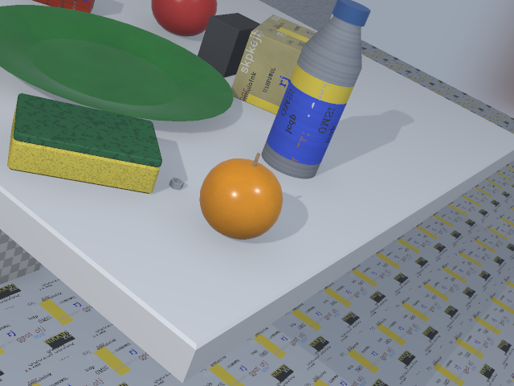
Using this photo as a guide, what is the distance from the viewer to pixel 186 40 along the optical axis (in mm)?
882

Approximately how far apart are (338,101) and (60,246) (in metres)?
0.28

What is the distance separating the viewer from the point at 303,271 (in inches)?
19.85

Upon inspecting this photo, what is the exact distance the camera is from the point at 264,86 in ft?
2.46

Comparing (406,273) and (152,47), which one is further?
(406,273)

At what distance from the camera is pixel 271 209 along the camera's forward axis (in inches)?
19.16

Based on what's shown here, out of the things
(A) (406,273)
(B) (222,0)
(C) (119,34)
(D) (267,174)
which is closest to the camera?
(D) (267,174)

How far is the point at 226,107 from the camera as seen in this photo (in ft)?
2.23

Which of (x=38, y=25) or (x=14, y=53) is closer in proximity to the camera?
(x=14, y=53)

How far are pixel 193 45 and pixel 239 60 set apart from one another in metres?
0.09

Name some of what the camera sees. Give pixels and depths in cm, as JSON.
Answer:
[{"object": "bottle", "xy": [317, 93], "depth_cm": 60.1}]

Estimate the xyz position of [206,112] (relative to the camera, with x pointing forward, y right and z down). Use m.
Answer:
(0.655, -0.047, -0.074)

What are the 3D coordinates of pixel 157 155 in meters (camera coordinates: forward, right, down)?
(0.515, -0.073, -0.027)

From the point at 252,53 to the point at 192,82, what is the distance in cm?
7.1

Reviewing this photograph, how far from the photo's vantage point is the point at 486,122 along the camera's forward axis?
1.04 metres

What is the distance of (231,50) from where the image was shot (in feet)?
2.59

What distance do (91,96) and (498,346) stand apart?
1.88 meters

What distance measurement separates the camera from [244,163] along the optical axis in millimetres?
493
